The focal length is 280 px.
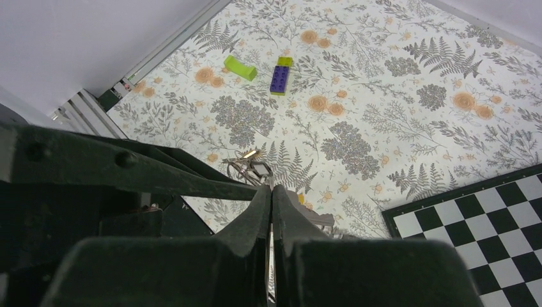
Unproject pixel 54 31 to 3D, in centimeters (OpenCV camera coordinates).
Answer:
(-46.4, -26.6, 57.8)

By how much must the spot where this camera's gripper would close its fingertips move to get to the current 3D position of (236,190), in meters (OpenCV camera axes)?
(-0.019, 0.001, 0.003)

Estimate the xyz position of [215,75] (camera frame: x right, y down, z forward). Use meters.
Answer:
(-0.139, -0.192, 0.656)

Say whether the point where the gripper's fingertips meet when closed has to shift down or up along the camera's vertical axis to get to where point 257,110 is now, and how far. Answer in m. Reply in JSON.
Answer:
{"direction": "up", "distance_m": 0.120}

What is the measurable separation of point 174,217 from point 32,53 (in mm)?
462

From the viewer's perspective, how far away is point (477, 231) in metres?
0.446

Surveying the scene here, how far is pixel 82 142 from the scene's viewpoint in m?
0.118

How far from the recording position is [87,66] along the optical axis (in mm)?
674

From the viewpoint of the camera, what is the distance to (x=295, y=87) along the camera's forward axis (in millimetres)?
613

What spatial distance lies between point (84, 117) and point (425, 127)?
30.40 inches

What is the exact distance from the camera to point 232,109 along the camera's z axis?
61.6 centimetres

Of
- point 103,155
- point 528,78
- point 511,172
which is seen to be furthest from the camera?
point 528,78

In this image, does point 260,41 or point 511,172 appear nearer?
point 511,172

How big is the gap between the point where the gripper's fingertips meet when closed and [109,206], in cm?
9.0

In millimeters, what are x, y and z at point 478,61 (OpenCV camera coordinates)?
(430, -201, 574)

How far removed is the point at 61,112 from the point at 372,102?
74.4cm

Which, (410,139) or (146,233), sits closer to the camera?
(146,233)

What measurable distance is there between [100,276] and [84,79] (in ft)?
2.716

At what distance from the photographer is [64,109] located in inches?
26.99

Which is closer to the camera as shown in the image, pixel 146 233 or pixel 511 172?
pixel 146 233

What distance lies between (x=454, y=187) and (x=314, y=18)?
488mm

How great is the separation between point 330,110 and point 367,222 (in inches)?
9.33

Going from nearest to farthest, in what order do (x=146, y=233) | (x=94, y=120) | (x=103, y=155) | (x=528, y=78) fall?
(x=103, y=155) → (x=146, y=233) → (x=528, y=78) → (x=94, y=120)

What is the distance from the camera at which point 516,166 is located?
491 millimetres

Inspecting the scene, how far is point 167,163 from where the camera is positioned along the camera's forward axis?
168mm

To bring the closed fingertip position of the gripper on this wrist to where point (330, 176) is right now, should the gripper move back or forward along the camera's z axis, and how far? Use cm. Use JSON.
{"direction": "forward", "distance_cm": 38.4}

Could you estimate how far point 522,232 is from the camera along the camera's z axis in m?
0.436
